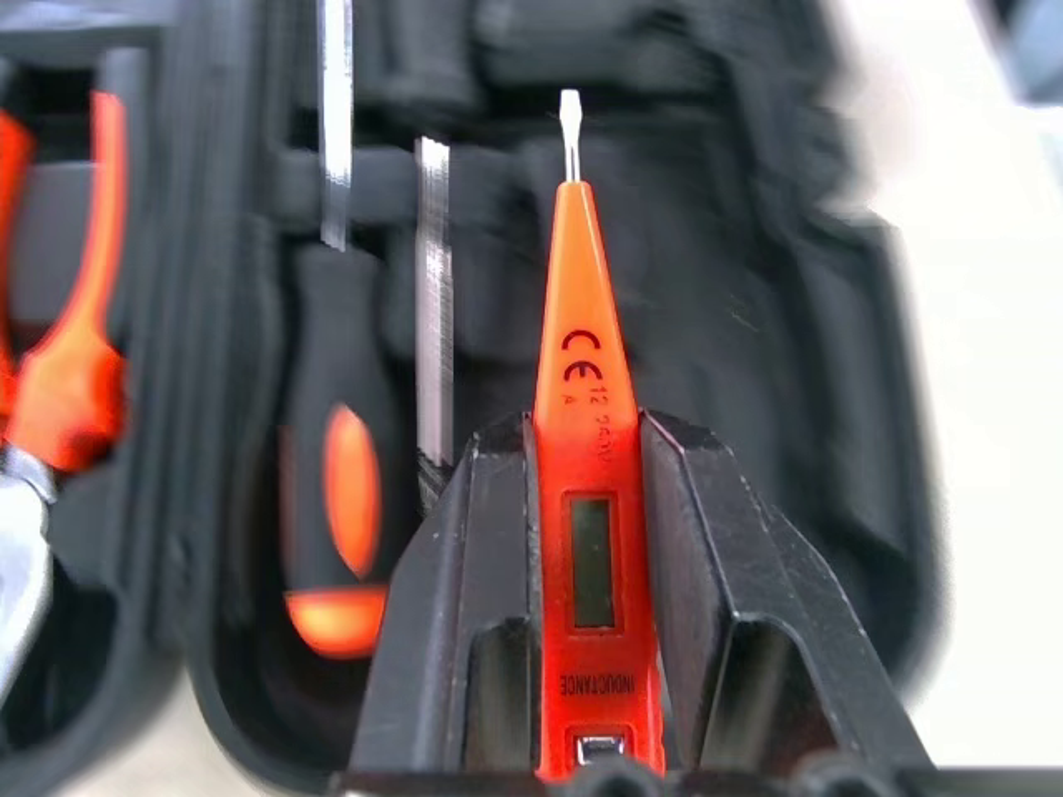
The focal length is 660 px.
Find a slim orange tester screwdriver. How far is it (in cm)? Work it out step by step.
Position in the image: (580, 400)
Edge pixels: (591, 186), (601, 737)
Span in the image = sqrt((601 - 591)^2 + (737 - 186)^2) = 551 px
Real span ≈ 7.9 cm
Depth = focal length * real span / span in the image = 660 * 7.9 / 551 = 9.5 cm
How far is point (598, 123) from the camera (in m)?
0.171
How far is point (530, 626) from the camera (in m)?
0.058
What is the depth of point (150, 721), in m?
0.135
